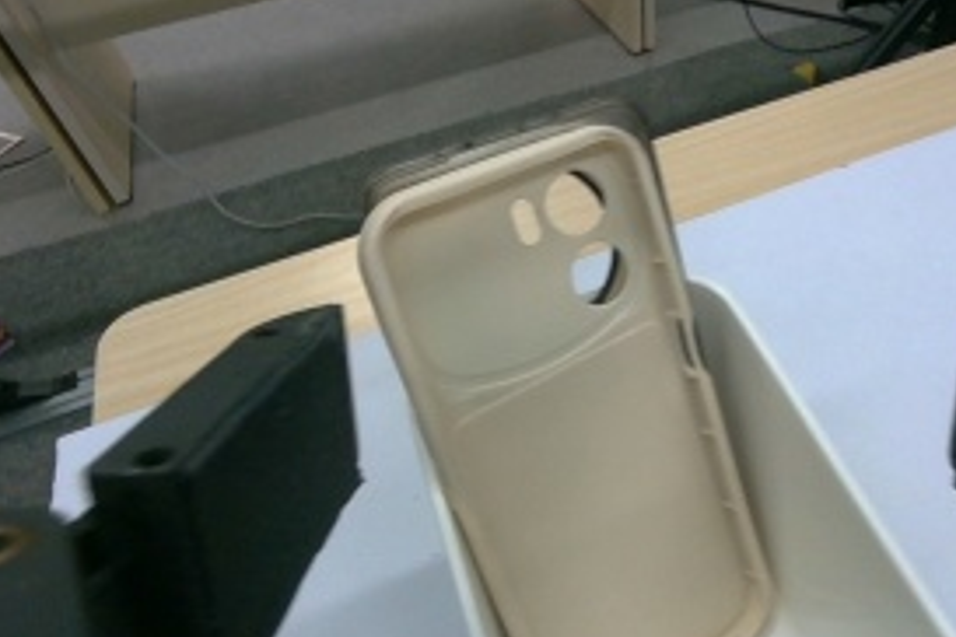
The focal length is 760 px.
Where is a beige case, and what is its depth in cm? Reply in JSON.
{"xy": [520, 250], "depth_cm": 20.3}
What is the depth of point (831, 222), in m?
0.386
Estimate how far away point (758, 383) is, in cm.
21.4
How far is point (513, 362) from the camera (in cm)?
20.6
